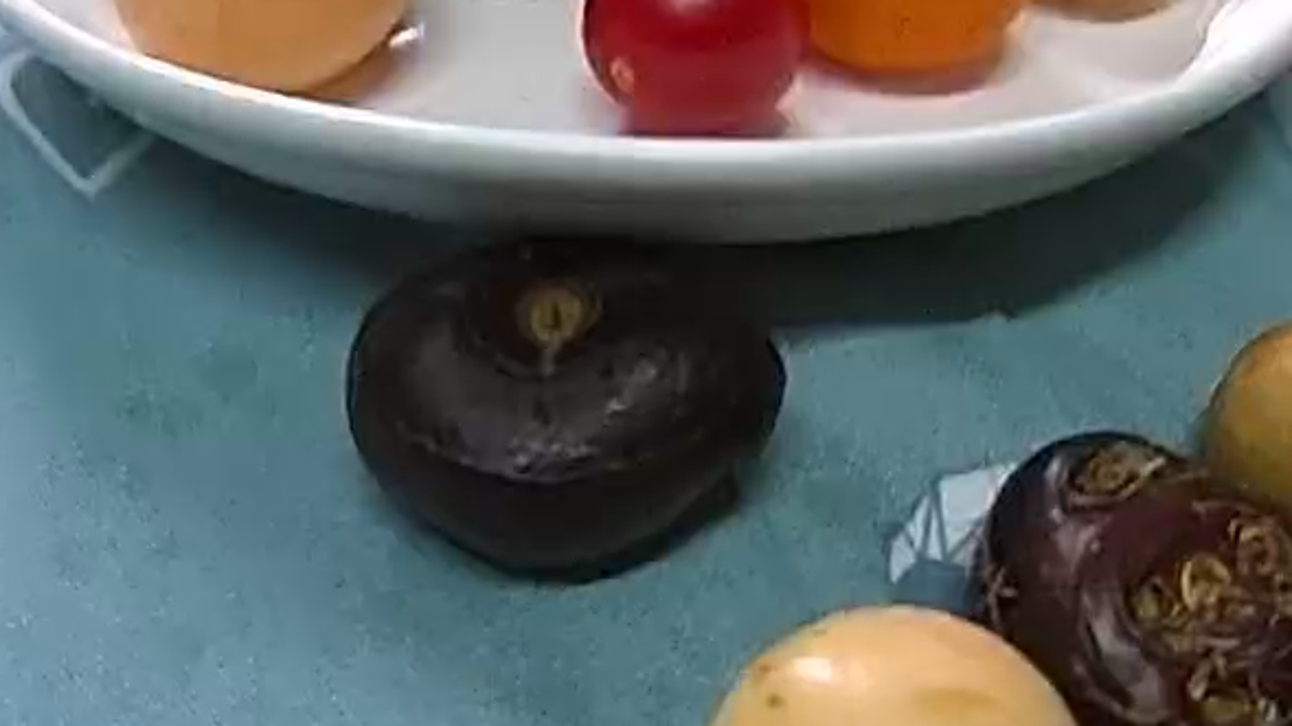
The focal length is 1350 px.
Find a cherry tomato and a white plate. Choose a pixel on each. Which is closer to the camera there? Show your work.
Cherry tomato: at (689, 16), depth: about 17.8 cm
White plate: at (507, 55), depth: about 21.1 cm
Depths: 17.8 < 21.1
Answer: cherry tomato
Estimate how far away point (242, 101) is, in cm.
15.3
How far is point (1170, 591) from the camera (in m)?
0.13
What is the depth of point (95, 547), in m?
0.16
